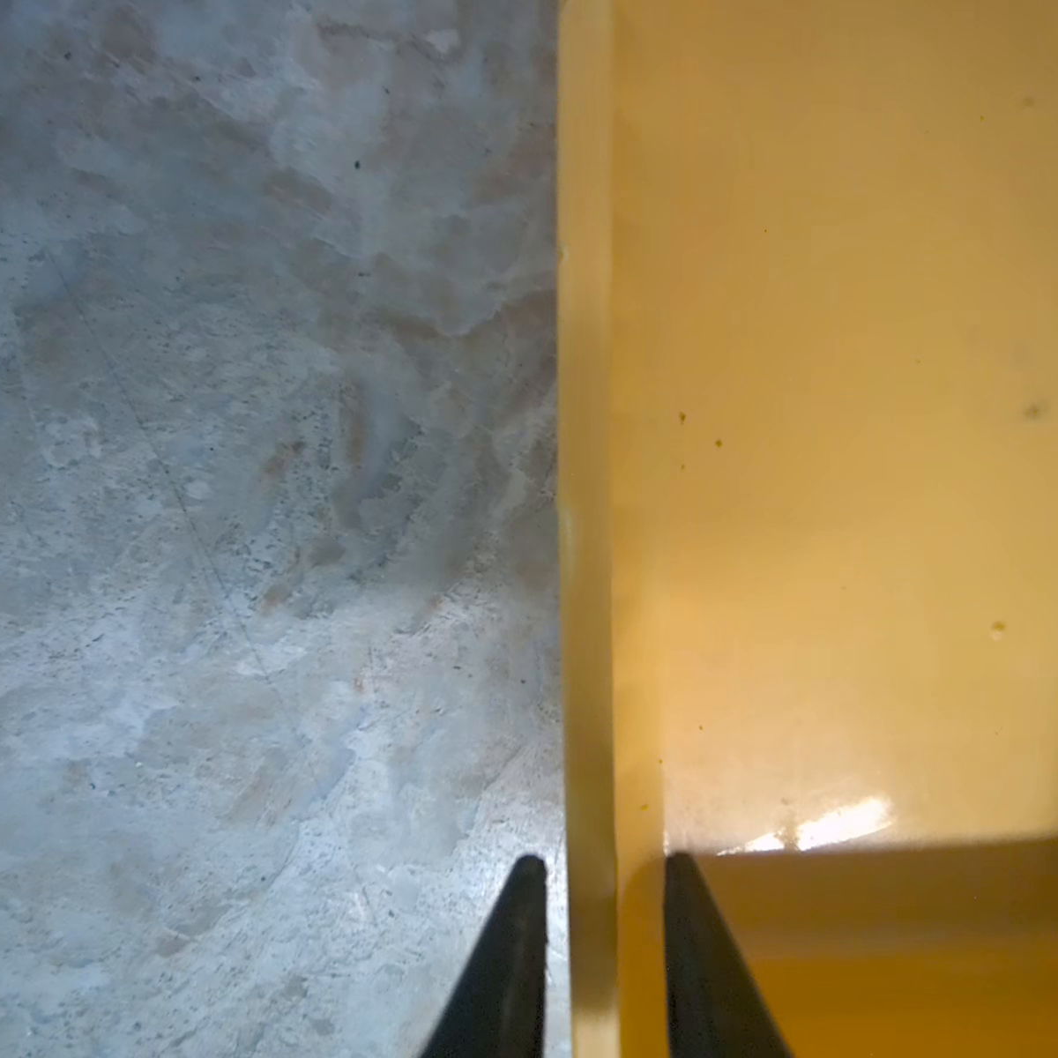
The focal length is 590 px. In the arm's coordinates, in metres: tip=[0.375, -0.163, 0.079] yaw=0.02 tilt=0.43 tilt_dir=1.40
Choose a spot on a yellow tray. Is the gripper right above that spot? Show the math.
Yellow tray: pixel (1010, 310)
Spot straight below the gripper: (582, 727)
Gap right in the picture ≈ 0.116 m
Gap up in the picture ≈ 0.104 m
Picture right, in the arm's axes = (cos(yaw), sin(yaw)) = (cos(0.02), sin(0.02)) = (1.000, 0.020)
Picture up, in the arm's axes = (-sin(yaw), cos(yaw)) = (-0.020, 1.000)
Move = gap right · picture right + gap up · picture up = 0.116 · (1.000, 0.020) + 0.104 · (-0.020, 1.000) = (0.114, 0.106) m
Target = tip + move = (0.375, -0.163) + (0.114, 0.106) = (0.489, -0.057) m
Distance to move = √(0.114² + 0.106²) = 0.156 m
Lined up (within 0.02 m)? 0.156 ≥ 0.02, so no
